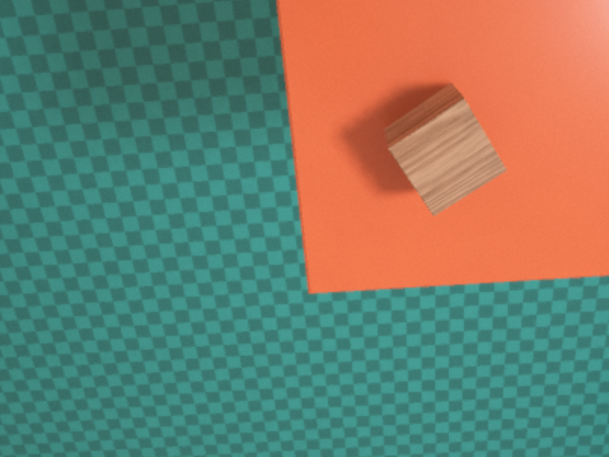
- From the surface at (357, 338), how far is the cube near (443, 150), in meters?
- 1.252 m
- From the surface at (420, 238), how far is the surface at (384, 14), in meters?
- 0.159 m
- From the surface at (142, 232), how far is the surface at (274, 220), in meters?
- 0.315 m
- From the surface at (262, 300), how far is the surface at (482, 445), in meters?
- 0.758 m
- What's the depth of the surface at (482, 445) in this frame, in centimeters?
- 170.7 cm
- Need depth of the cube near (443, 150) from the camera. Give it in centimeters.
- 39.4 cm
